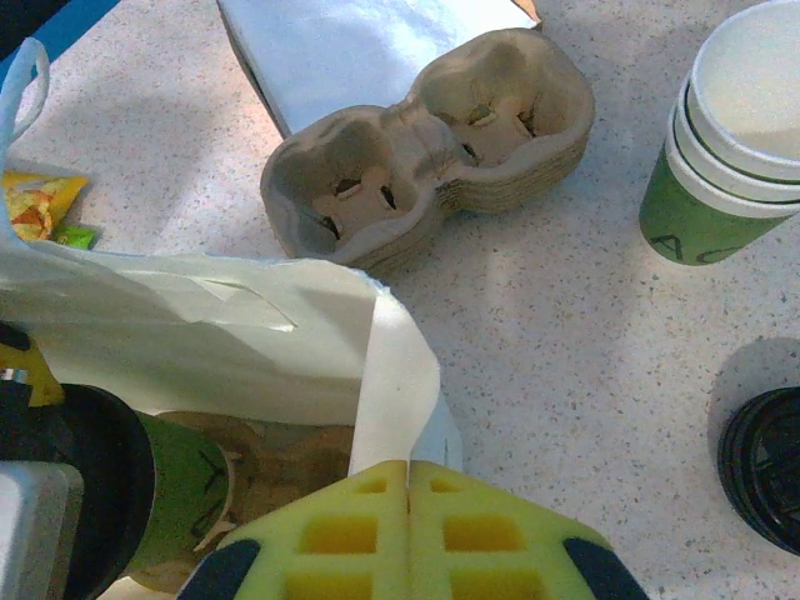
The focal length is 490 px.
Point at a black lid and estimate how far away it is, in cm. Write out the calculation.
Location: (759, 444)
Endpoints: (758, 396), (758, 531)
Apparent size = 531 - 396 = 135 px
Real size ≈ 7.1 cm
Distance from the camera = focal length * real size / apparent size = 490 * 7.1 / 135 = 25.8 cm
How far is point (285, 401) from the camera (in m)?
0.273
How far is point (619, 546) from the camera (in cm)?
28.8
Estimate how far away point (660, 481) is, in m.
0.294
